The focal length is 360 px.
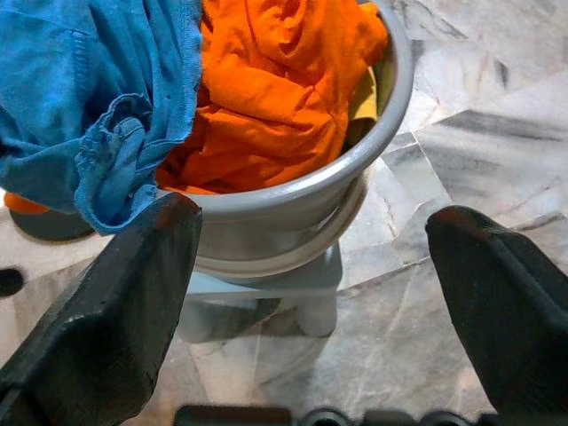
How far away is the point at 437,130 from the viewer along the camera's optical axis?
1.00 m

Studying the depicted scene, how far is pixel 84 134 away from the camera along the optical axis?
20.6 centimetres

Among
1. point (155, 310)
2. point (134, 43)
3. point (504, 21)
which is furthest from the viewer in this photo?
point (504, 21)

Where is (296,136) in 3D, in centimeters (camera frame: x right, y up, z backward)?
(0.9, 5.7, -26.7)

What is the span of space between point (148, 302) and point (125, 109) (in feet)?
0.64

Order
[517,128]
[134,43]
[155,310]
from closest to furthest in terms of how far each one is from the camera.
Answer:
[155,310], [134,43], [517,128]

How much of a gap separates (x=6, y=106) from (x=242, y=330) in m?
0.63

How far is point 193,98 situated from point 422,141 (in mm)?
862

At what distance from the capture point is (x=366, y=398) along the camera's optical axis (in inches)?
27.25

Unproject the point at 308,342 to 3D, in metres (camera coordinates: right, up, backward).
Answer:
(0.049, -0.270, -0.742)

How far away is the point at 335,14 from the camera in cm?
26.4

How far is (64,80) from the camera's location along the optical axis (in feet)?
0.67

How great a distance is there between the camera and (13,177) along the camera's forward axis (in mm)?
208

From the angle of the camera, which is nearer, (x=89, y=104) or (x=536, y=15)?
(x=89, y=104)

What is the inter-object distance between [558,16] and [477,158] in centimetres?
74.3

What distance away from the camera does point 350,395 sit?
69.6cm

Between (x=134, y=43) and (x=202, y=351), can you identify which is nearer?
(x=134, y=43)

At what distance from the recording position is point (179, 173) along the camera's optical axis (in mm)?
282

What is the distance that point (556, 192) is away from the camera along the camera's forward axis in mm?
911

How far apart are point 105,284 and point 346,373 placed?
0.74 m

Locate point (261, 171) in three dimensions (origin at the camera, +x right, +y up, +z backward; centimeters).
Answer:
(-1.9, 3.3, -29.0)

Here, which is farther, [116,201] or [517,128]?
[517,128]
